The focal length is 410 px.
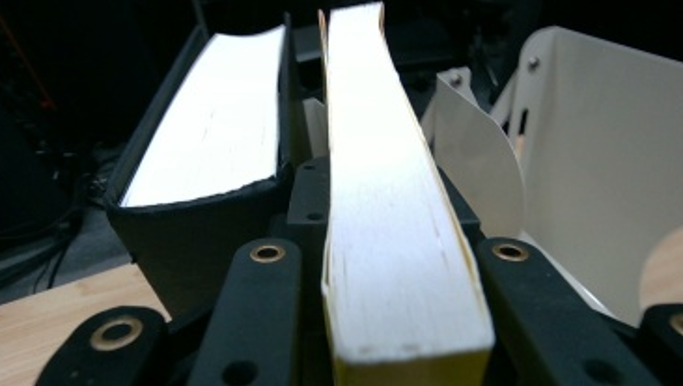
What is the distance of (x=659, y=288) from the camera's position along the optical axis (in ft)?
0.974

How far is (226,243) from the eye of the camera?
0.085m

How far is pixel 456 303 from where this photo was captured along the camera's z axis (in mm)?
62

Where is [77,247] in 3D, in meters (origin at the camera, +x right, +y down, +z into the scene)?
(-0.896, 0.184, 1.356)

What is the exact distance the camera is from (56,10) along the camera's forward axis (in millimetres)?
1366

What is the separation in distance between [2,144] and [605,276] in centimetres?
147.9

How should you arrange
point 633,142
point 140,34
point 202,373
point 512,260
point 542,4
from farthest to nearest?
point 140,34, point 542,4, point 633,142, point 512,260, point 202,373

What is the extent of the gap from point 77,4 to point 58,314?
1379 mm

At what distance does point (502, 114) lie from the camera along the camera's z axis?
0.962 ft

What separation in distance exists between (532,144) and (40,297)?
43.1 centimetres

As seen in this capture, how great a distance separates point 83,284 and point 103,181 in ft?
4.845

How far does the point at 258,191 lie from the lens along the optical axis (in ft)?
0.270

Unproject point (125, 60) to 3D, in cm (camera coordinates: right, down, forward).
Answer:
(-75.5, -46.4, 141.5)

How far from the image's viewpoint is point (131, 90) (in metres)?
1.499

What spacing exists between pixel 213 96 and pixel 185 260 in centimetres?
6.3

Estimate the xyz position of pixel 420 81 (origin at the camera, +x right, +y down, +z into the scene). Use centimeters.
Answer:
(39.1, -55.3, 201.4)

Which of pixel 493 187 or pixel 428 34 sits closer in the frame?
pixel 493 187

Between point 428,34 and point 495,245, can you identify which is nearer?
point 495,245

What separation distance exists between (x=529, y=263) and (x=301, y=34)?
191.5 cm

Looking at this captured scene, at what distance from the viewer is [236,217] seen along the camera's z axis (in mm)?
89

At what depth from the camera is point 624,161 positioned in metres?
0.241

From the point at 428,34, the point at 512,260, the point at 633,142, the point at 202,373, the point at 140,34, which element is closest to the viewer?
the point at 202,373

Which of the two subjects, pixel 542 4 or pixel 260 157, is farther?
pixel 542 4
